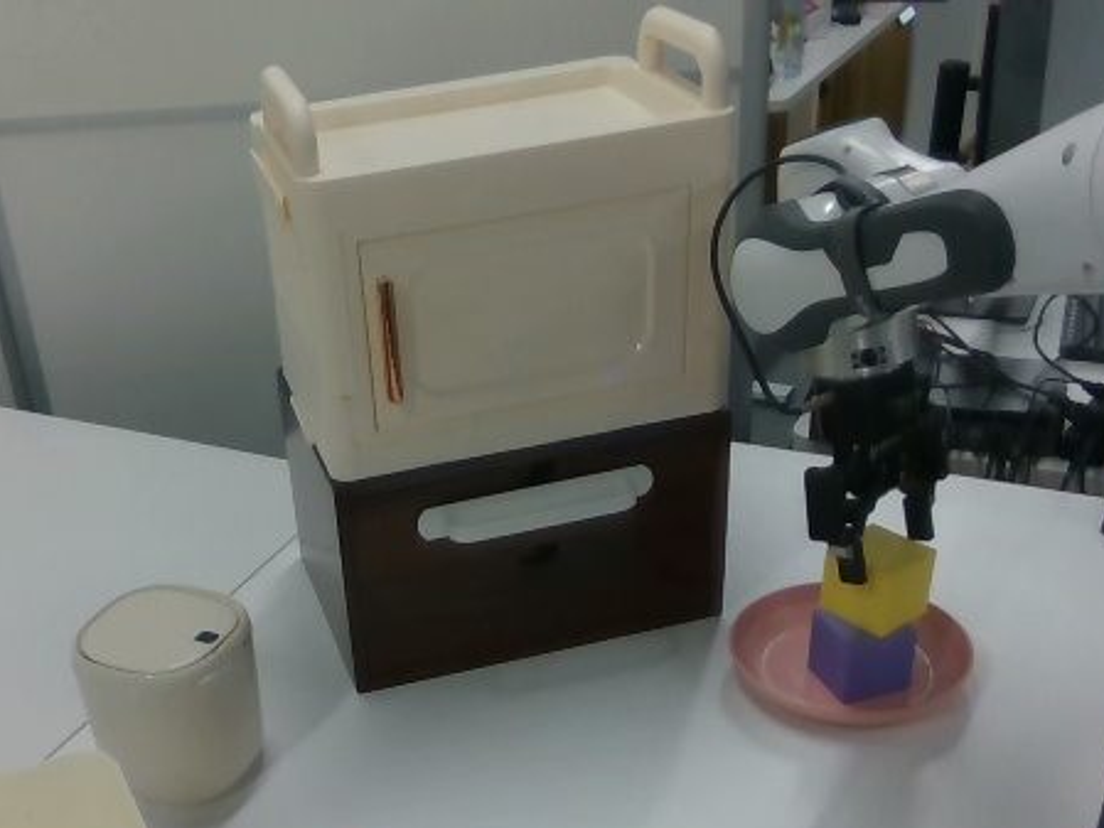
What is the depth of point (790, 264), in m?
0.984
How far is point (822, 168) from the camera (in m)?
1.080
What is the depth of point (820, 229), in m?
0.955
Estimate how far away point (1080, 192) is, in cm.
79.3
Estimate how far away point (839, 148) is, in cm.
107.0
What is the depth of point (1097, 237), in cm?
79.0
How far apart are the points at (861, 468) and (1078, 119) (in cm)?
38.5
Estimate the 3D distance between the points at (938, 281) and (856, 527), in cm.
32.4
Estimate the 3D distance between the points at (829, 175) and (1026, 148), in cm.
25.3
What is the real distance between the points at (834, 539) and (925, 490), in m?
0.116
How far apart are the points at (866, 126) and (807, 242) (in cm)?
16.8
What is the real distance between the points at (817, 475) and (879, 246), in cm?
28.0
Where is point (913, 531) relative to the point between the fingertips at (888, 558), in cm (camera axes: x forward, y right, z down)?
2.5, 2.9, -2.3
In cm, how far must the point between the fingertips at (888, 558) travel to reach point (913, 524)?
4.6
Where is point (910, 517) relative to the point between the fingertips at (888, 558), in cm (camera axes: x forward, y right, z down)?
2.1, 2.5, -3.5
